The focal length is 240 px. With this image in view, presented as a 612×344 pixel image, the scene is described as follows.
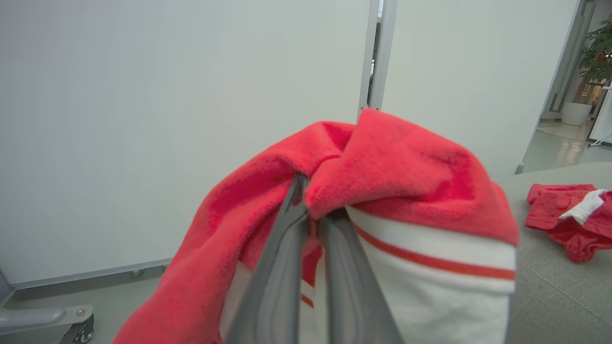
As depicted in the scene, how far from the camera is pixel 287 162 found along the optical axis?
0.300 feet

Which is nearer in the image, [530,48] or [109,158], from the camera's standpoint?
[109,158]

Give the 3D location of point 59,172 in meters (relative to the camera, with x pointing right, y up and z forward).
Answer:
(-0.540, -0.020, 0.491)

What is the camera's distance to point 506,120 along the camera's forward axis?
1.00m

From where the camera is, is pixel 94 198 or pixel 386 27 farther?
pixel 386 27

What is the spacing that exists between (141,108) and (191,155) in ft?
0.48

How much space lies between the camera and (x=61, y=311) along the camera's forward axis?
48.2cm

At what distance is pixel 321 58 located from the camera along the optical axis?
619 millimetres

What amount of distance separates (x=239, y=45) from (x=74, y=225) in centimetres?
58.6

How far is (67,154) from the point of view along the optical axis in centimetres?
48.6

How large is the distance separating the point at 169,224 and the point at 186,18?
50.5 centimetres

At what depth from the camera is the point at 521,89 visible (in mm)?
973

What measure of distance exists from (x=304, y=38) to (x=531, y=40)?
98.6cm

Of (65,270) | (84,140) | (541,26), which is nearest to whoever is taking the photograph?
(84,140)

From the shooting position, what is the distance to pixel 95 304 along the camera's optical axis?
589 millimetres

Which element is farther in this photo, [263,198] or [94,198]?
[94,198]

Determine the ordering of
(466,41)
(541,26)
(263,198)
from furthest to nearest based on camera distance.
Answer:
(541,26) > (466,41) > (263,198)

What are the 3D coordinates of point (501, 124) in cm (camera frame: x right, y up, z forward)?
(87.2, 17.1, 100.2)

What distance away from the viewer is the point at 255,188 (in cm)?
9.7

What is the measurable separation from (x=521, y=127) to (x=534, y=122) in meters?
0.09

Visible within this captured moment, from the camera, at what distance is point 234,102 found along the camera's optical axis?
578mm

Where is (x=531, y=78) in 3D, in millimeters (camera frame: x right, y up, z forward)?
(992, 372, 972)

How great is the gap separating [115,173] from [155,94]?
0.21m
